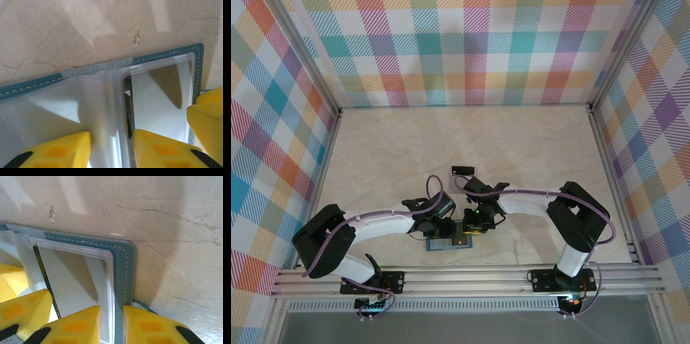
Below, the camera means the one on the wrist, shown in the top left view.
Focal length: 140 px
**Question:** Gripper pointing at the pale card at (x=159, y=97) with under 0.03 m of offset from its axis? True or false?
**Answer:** false

